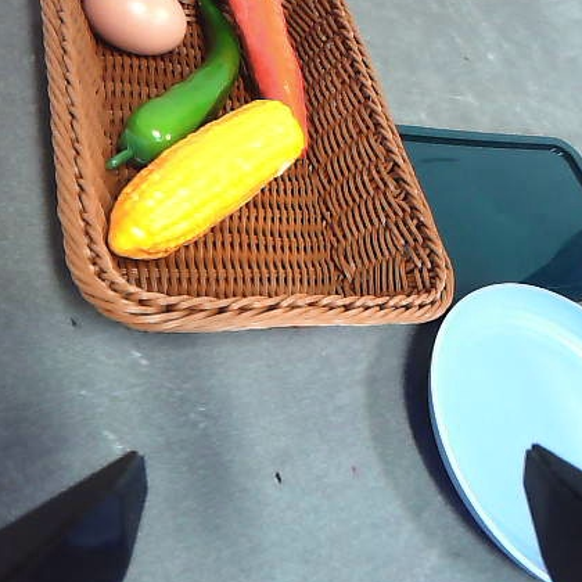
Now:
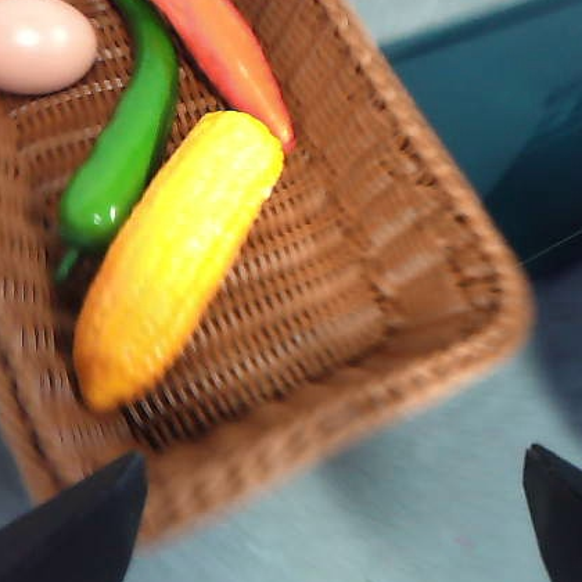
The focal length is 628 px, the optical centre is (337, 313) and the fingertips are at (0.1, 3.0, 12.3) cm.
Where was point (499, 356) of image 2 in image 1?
[427, 316]
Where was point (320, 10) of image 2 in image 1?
[353, 70]
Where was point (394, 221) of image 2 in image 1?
[366, 222]
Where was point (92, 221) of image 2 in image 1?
[152, 133]
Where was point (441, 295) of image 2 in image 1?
[389, 281]
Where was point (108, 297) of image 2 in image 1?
[148, 183]
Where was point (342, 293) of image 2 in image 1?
[313, 263]
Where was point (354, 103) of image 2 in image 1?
[360, 136]
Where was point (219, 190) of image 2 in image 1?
[255, 143]
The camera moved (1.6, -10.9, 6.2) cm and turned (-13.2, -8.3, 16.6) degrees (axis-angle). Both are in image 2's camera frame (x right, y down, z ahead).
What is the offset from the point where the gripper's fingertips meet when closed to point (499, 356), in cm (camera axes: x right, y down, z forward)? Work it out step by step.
Same point in image 1: (427, 316)
Lens distortion: small
With the camera's turn undone = (427, 316) rotated by (13.2, 8.3, -16.6) degrees = (501, 127)
Disparity in y = 127 − 356 = -229 px
Pixels from centre = 127 − 313 = -186 px
Depth = (focal length × move down − pixels from centre × move ahead) ÷ disparity = (628 × (-10.9) − (-186) × 6.2) ÷ (-229) = (-6845.2 − (-1153.2)) ÷ (-229) = -5692 ÷ (-229) = 24.9 cm
Right of the camera = (x − centre x) × depth ÷ focal length = (499 − 337) × 24.9 ÷ 628 = 6.4 cm
Down from the camera = (y − centre y) × depth ÷ focal length = (356 − 313) × 24.9 ÷ 628 = 1.7 cm
From the fingertips = (right, down, depth) − fingertips = (6.4, 1.7, 24.9) − (0.1, 3.0, 12.3) = (6.3, -1.3, 12.6) cm
Is that point where the fingertips would close? no
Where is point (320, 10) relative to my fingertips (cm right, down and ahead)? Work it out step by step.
Same point in image 1: (353, 70)
Lens distortion: small
With the camera's turn undone = (353, 70) rotated by (13.2, 8.3, -16.6) degrees = (349, -124)
Disparity in y = -124 − 10 = -134 px
Pixels from centre = -124 − 313 = -437 px
Depth = (focal length × move down − pixels from centre × move ahead) ÷ disparity = (628 × (-10.9) − (-437) × 6.2) ÷ (-134) = (-6845.2 − (-2709.4)) ÷ (-134) = -4135.8 ÷ (-134) = 30.9 cm
Right of the camera = (x − centre x) × depth ÷ focal length = (320 − 337) × 30.9 ÷ 628 = -0.8 cm
Down from the camera = (y − centre y) × depth ÷ focal length = (10 − 313) × 30.9 ÷ 628 = -14.9 cm
From the fingertips = (right, down, depth) − fingertips = (-0.8, -14.9, 30.9) − (0.1, 3.0, 12.3) = (-0.9, -17.9, 18.6) cm
Is that point where the fingertips would close? no
